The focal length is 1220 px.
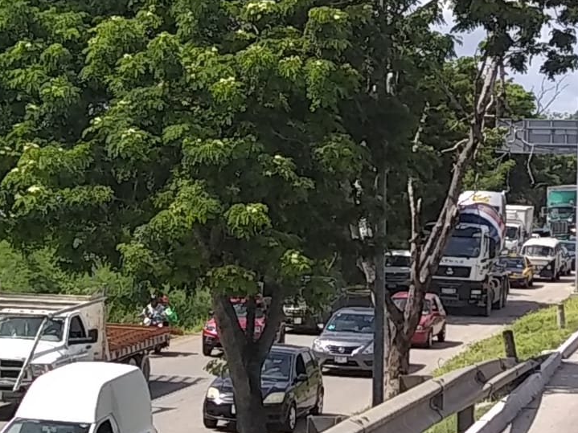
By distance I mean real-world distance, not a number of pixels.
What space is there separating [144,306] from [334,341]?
17.0m

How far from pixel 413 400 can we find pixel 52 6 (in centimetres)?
615

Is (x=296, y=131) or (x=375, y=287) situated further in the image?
(x=375, y=287)

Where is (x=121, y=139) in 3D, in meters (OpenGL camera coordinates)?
(-1.52, 0.71, -11.21)

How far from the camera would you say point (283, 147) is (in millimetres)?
12170

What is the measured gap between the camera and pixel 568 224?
78550mm

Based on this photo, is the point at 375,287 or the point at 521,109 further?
the point at 521,109

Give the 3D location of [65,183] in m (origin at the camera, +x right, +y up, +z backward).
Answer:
(-2.11, 0.31, -11.62)

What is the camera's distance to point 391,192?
53.7 ft

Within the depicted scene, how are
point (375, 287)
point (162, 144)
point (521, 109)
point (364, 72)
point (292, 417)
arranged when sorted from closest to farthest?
point (162, 144) → point (364, 72) → point (375, 287) → point (292, 417) → point (521, 109)

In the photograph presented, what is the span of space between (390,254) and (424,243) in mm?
6954

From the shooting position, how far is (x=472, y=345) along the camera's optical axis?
31708mm

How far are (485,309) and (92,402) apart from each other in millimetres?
31053

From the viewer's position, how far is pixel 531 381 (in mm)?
15941

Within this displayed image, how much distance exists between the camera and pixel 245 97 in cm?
1154

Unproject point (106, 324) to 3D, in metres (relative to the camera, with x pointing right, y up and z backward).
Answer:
(-4.14, -2.45, -27.95)

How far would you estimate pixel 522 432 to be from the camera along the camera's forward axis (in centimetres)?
1296

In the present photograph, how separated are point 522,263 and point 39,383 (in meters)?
43.7

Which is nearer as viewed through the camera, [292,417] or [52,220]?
[52,220]

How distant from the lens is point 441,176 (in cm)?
3874

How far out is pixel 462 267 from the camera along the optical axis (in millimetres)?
44457

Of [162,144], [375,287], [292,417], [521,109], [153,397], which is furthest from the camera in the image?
[521,109]

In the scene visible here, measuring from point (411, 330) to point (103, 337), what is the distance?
24.1 ft
